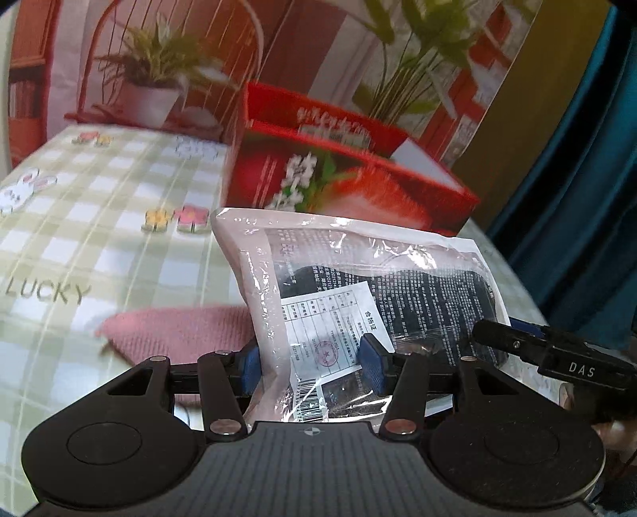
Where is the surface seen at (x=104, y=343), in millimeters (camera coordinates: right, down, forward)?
(-150, 54, 172)

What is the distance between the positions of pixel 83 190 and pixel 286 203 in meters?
0.246

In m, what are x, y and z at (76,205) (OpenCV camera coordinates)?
(-0.259, -0.069, 0.245)

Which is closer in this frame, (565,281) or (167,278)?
(167,278)

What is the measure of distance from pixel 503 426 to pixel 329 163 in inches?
9.88

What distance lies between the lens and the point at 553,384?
31.3 centimetres

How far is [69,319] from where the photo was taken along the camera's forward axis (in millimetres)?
169

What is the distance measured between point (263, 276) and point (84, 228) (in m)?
0.227

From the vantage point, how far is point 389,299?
166 millimetres

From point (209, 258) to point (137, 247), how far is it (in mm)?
73

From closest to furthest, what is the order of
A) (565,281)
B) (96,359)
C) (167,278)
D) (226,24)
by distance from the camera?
1. (96,359)
2. (167,278)
3. (226,24)
4. (565,281)

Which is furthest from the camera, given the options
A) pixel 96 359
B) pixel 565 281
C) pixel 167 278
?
pixel 565 281

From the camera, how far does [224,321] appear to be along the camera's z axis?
227 mm

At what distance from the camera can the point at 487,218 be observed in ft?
2.516

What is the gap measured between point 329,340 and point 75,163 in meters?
0.405

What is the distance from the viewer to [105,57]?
1.227 feet

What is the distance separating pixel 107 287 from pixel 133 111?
0.467 m

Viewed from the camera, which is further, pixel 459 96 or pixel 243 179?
pixel 459 96

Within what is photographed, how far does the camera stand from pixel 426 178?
0.958 feet

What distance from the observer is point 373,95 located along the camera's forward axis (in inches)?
21.03

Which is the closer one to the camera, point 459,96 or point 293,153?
point 293,153

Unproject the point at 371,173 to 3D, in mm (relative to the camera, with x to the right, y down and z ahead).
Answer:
(58, -93, 276)

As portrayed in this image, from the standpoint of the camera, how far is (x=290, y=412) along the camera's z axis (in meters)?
0.128
